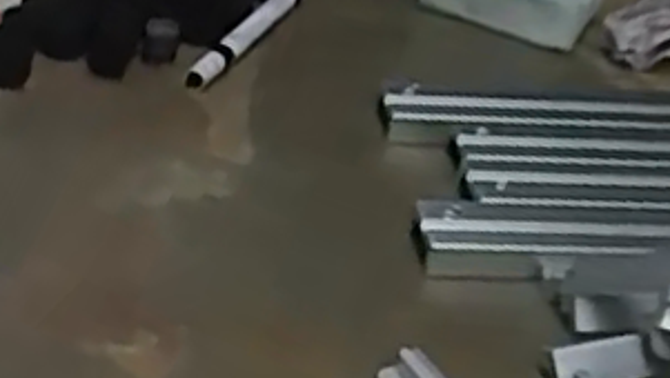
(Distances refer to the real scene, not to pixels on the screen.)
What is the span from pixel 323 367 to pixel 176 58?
293mm

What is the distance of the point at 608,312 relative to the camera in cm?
61.6

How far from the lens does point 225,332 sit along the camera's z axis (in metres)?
0.582

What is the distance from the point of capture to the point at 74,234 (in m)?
0.624

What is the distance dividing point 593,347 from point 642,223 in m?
0.107

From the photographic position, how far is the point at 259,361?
570 mm

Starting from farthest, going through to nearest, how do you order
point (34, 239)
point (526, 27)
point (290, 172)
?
point (526, 27), point (290, 172), point (34, 239)

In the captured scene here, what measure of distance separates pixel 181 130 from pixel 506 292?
219mm

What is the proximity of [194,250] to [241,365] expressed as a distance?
79 millimetres

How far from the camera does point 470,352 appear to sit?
614 mm

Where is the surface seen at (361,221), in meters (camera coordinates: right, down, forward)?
(0.014, 0.017, 0.683)

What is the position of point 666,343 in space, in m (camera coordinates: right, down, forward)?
(0.145, 0.069, 0.583)

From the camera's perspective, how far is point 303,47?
2.874ft

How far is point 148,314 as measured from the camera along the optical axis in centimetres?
58.7

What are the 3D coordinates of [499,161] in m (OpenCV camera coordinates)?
(0.091, -0.016, 0.729)

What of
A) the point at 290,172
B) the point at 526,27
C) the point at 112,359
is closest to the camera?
the point at 112,359

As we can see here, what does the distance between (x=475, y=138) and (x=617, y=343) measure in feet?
0.612

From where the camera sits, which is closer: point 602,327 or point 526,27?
point 602,327

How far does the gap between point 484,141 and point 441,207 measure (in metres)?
0.087

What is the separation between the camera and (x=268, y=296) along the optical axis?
61.0cm

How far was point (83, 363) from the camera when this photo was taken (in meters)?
0.557

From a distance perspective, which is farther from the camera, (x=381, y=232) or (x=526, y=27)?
(x=526, y=27)

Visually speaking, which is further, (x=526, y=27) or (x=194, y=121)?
(x=526, y=27)
